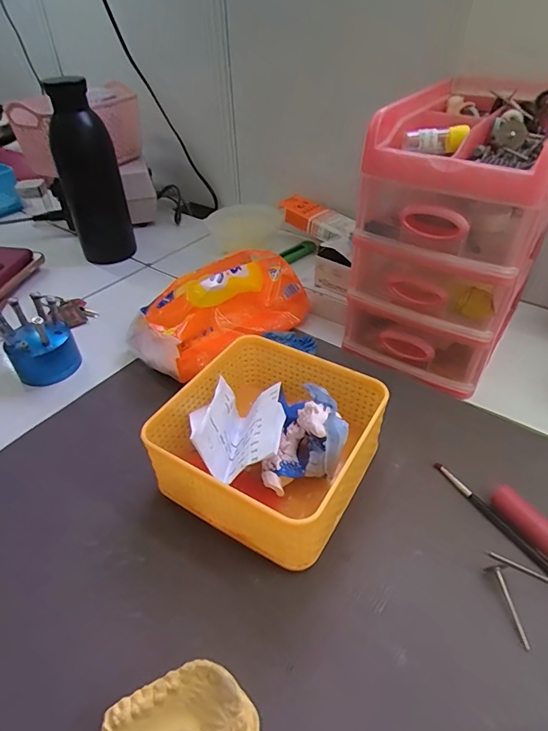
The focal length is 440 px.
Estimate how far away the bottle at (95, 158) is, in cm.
55.8
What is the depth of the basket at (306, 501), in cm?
31.9
